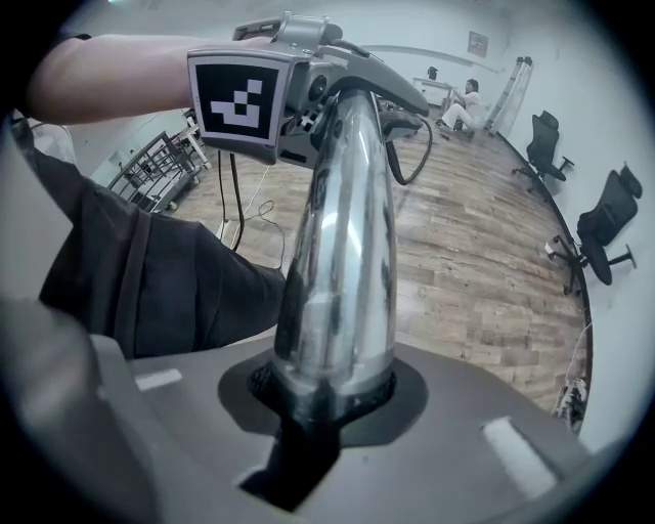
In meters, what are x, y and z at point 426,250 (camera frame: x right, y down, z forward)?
(0.642, -0.042, 0.902)

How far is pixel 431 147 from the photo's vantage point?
1475mm

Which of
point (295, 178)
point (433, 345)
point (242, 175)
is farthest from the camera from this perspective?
point (242, 175)

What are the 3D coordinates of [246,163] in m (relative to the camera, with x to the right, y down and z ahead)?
(-1.126, -1.309, 1.834)

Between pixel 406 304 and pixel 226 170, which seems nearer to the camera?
pixel 406 304

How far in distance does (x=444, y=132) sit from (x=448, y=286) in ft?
8.59

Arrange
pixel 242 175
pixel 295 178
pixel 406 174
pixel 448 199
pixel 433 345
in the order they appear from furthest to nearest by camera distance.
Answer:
1. pixel 242 175
2. pixel 295 178
3. pixel 406 174
4. pixel 448 199
5. pixel 433 345

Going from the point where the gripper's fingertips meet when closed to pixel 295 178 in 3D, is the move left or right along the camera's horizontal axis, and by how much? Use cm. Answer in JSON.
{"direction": "left", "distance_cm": 30.8}

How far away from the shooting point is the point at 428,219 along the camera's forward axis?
1006 millimetres

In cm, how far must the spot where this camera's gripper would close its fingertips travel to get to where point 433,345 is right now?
87.5

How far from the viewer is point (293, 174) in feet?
4.87

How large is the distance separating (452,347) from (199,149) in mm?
3918

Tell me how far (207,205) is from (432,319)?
7.742 feet

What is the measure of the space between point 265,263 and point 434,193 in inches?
57.53

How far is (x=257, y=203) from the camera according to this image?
1.35 metres

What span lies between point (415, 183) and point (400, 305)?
3.531 feet

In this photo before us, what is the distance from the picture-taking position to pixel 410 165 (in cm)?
133.2

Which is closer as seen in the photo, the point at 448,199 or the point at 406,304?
the point at 406,304

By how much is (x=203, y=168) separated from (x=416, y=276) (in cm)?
357.2

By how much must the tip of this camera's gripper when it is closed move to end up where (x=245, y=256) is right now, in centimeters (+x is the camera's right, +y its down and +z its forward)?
(-60.1, -5.6, 97.2)

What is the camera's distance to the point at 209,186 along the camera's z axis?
1.75m

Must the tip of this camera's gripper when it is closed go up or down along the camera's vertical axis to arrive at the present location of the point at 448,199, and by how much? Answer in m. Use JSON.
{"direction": "up", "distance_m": 0.542}

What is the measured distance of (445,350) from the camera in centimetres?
61.7

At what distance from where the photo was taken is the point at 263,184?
148.4cm

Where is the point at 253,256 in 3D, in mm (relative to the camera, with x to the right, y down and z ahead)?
(-534, -3, 1066)

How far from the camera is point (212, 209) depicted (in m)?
1.47

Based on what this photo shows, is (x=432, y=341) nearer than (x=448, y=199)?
Yes
